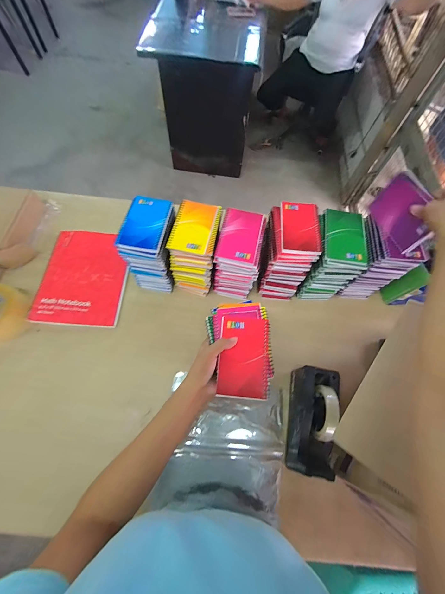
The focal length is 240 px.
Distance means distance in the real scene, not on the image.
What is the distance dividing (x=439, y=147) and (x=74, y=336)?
1.949 metres

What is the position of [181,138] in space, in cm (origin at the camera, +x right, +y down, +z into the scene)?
(-34.6, -136.4, 205.6)

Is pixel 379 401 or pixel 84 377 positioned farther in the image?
pixel 84 377

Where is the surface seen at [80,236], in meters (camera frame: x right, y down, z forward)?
(-0.425, -0.183, 0.721)

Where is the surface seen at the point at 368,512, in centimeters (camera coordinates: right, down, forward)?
(28.8, 42.3, 47.9)

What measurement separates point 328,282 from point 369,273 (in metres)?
0.095

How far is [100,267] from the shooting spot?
69.0 cm

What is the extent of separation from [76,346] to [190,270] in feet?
1.243

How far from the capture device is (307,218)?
55.5 cm

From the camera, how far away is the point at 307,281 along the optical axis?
625 millimetres

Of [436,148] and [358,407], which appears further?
[436,148]

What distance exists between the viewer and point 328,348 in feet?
2.400

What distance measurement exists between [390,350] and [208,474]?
0.473m

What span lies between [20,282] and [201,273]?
22.61 inches

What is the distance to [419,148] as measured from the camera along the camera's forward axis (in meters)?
1.434

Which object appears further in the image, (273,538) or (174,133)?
(174,133)

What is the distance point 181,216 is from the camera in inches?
21.37

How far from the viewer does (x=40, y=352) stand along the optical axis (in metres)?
0.646

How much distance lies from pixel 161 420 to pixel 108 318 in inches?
14.35

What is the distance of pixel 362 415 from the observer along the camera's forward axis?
325 millimetres

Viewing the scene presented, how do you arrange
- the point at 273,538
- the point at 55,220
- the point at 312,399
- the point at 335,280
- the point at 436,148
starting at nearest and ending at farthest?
the point at 273,538 < the point at 312,399 < the point at 335,280 < the point at 55,220 < the point at 436,148

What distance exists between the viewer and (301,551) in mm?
515

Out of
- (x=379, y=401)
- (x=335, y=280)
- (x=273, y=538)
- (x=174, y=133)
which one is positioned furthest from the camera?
(x=174, y=133)
